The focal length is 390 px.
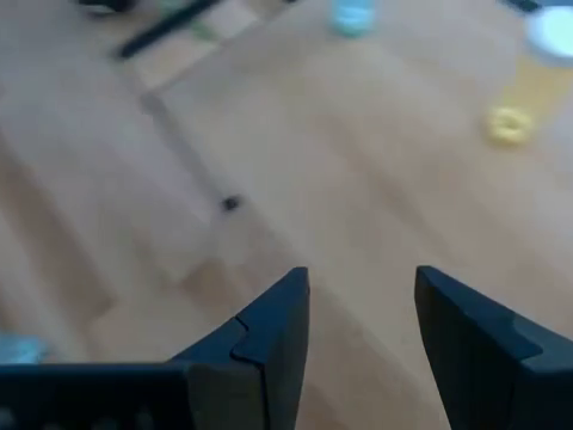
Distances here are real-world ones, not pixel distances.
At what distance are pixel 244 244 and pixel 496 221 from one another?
221 millimetres

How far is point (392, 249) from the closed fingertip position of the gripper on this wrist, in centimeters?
7.0

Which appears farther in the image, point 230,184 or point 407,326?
point 230,184

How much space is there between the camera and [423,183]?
0.182m

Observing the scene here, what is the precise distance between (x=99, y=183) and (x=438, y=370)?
371 millimetres

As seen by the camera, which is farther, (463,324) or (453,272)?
(453,272)

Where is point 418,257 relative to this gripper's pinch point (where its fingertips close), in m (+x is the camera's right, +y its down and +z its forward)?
(0.036, 0.000, 0.062)

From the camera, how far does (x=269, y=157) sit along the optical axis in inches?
7.85

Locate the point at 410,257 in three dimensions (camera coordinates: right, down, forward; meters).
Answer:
(0.056, 0.019, 0.170)

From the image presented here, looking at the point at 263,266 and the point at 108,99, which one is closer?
the point at 263,266

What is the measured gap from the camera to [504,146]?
0.602 ft

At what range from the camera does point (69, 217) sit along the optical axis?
37.5 cm

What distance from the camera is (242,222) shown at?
0.353m

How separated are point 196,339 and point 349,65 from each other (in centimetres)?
23.6

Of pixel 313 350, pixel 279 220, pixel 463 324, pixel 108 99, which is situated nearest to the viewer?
pixel 463 324

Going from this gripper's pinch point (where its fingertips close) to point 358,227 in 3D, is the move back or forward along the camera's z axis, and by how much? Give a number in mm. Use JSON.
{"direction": "forward", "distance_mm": 71}

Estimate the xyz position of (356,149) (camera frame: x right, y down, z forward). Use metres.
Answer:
(0.036, -0.033, 0.194)

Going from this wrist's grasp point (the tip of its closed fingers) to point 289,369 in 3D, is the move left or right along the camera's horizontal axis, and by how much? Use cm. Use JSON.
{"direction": "left", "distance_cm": 2.3}

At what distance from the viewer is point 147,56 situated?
17.42 inches

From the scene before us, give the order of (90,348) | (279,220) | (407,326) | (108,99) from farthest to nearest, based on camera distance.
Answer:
(108,99) → (90,348) → (279,220) → (407,326)

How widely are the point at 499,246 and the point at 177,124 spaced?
174 millimetres

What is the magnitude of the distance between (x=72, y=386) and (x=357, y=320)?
138 millimetres

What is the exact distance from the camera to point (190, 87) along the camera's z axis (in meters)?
0.223

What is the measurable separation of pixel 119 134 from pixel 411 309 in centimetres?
34.9

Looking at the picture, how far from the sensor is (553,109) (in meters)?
0.188

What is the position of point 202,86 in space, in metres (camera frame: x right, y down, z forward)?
(-0.046, -0.072, 0.222)

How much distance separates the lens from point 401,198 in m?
0.181
